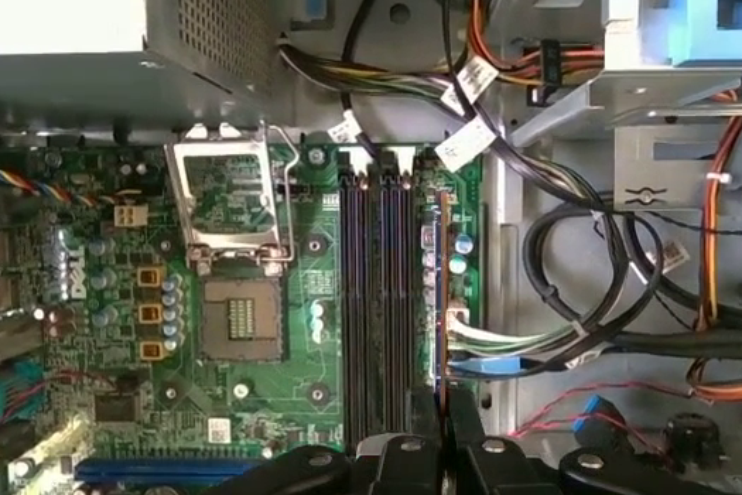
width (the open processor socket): 0.040 meters
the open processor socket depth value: 0.278 meters
